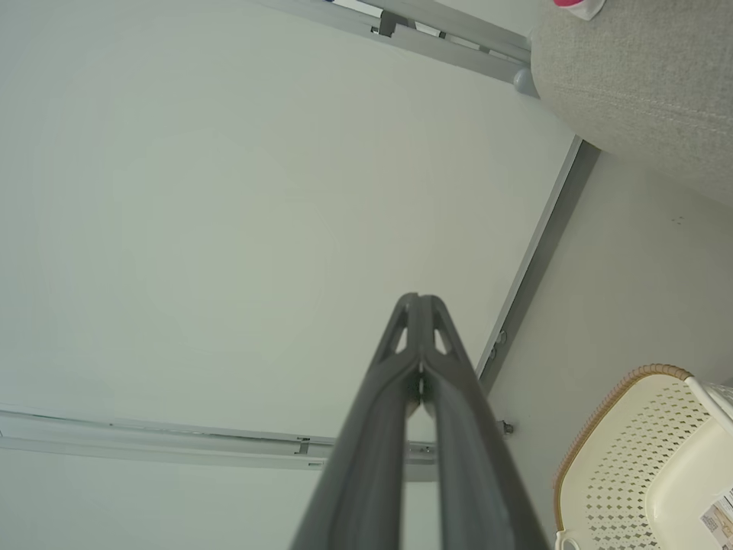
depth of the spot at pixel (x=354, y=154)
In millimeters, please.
704 millimeters.
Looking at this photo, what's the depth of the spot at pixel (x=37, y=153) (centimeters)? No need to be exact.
70 centimeters.
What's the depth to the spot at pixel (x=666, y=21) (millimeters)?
188 millimeters.
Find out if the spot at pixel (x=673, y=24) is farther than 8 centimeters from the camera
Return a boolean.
True
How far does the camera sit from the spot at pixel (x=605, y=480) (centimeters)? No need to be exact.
47 centimeters.
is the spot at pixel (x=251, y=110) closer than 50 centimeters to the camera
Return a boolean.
False
